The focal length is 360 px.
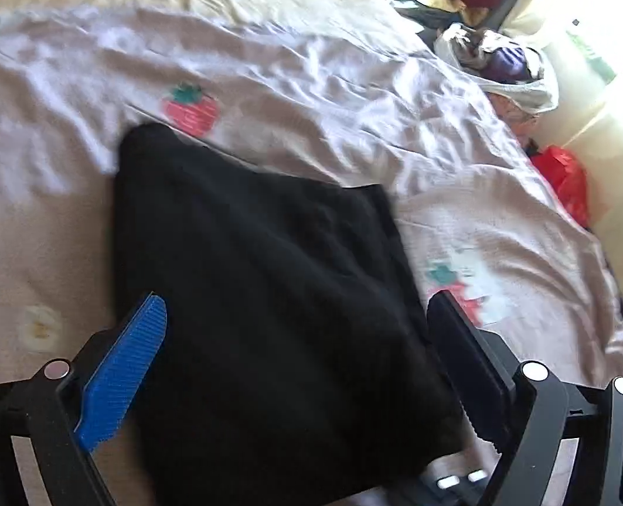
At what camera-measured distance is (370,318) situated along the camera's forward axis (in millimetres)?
192

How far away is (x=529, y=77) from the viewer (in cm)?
113.6

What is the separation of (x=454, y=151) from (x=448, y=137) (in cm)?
2.3

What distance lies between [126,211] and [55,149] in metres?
0.122

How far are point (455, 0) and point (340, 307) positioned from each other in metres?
1.657

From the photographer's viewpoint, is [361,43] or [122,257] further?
[361,43]

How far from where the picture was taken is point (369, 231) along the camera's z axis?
0.243 meters

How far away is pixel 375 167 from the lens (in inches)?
13.52

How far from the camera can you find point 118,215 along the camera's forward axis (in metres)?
0.196

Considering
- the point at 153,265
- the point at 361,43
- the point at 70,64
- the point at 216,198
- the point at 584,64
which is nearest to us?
the point at 153,265

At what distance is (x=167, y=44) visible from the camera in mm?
341

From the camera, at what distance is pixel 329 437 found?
6.18 inches

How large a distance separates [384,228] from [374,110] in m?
0.211

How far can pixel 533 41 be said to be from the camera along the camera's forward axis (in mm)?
1170

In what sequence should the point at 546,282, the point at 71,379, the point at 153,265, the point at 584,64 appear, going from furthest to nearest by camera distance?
the point at 584,64 > the point at 546,282 > the point at 153,265 > the point at 71,379

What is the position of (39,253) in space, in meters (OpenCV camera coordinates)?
(-0.187, 0.008, 0.199)

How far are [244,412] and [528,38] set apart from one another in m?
1.735

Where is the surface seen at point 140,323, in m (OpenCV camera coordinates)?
(-0.049, 0.022, 0.096)

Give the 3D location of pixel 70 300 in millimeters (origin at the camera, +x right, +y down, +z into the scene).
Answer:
(-155, 36, 196)

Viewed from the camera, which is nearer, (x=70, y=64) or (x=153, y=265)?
(x=153, y=265)

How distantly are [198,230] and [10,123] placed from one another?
22.1 cm

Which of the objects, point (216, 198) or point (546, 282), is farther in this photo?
point (546, 282)

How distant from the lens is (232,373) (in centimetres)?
15.7
